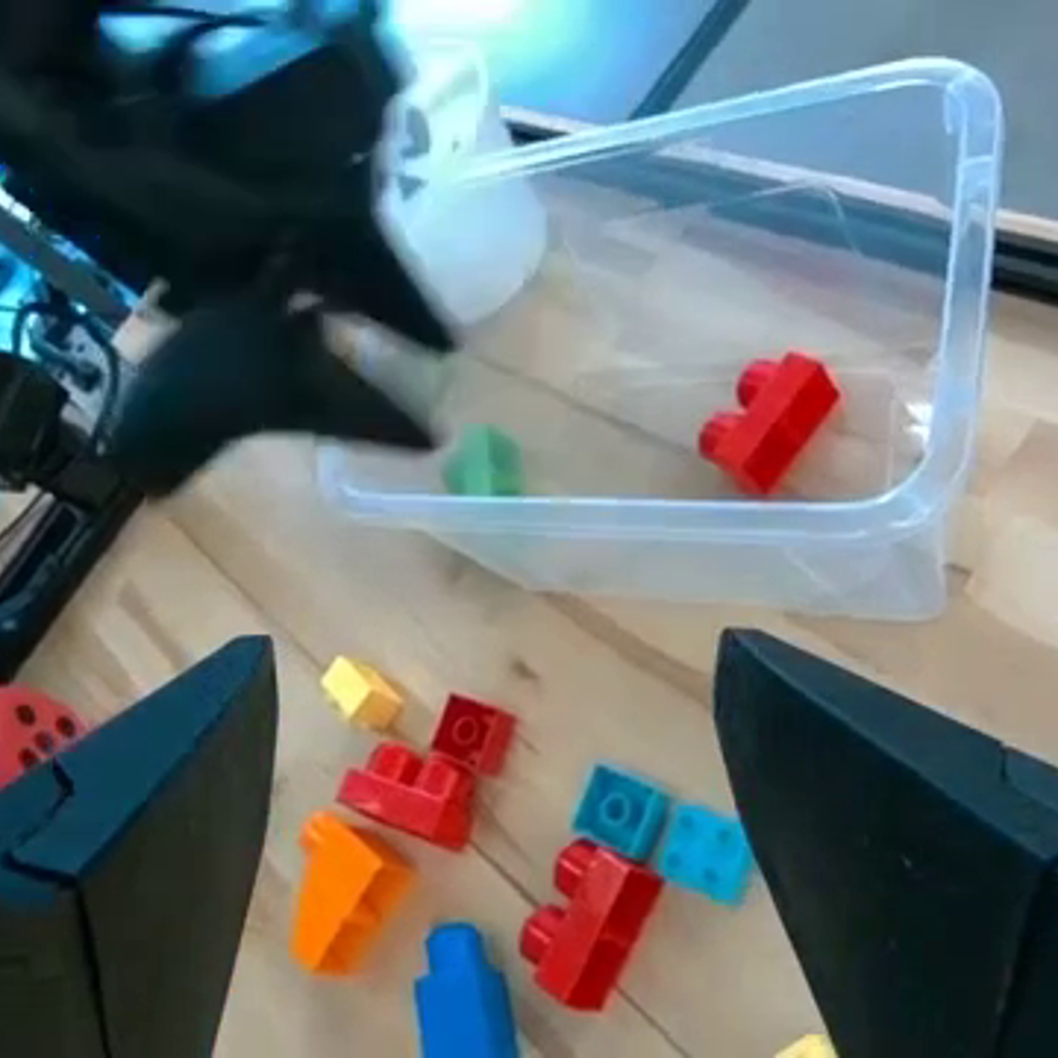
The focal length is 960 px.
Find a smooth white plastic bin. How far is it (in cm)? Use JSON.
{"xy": [765, 218], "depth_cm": 53.4}
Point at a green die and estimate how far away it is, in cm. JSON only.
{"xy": [483, 459], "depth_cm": 54.2}
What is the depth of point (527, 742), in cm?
48.0
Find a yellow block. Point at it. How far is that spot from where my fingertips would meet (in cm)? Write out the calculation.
Where the fingertips would meet: at (516, 689), depth ≈ 10.9 cm
Yellow block: at (365, 700), depth ≈ 51.5 cm
Forward = object depth - fingertip depth = 51.5 - 10.9 = 40.6 cm
Right of the fingertips ≈ -4.1 cm
Down from the fingertips ≈ 7.5 cm
Straight-line distance = √(forward² + right² + down²) = √(40.6² + (-4.1)² + 7.5²) = 41.5 cm
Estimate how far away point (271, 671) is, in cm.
10.3
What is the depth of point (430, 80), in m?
0.59
